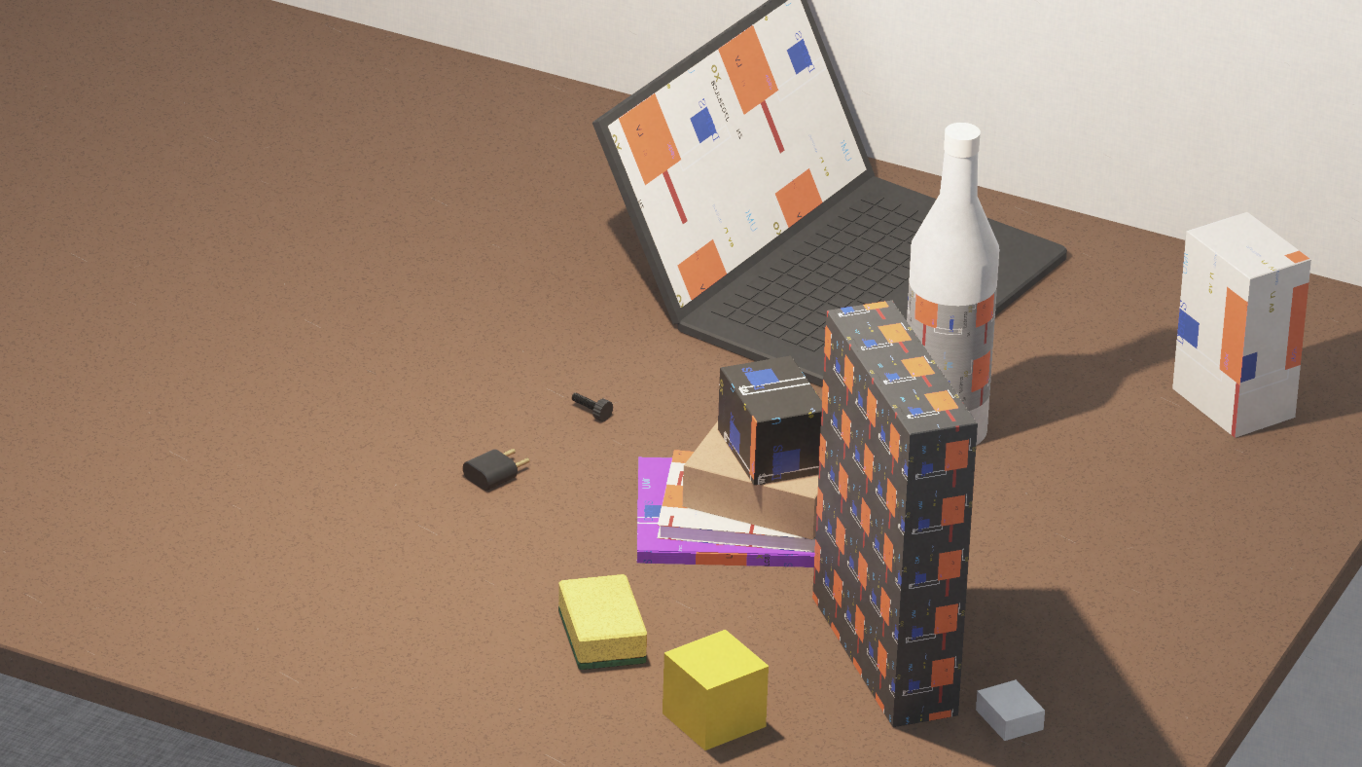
[INFO] the box located at (893, 512) depth value (feet): 15.0
[INFO] the spot at pixel (807, 365) camera range (feet): 16.7
[INFO] measured depth of the laptop located at (771, 195) (feet): 17.2
[INFO] Euclidean distance the sponge located at (602, 622) to the laptop located at (771, 195) (feet): 2.2
[INFO] sensor-to-cube located at (715, 689) distance (feet): 15.1
[INFO] the cube located at (715, 689) to the spot at pixel (1032, 265) dist (feet): 2.6
[INFO] the box located at (893, 512) distance from the spot at pixel (538, 211) (feet): 2.8
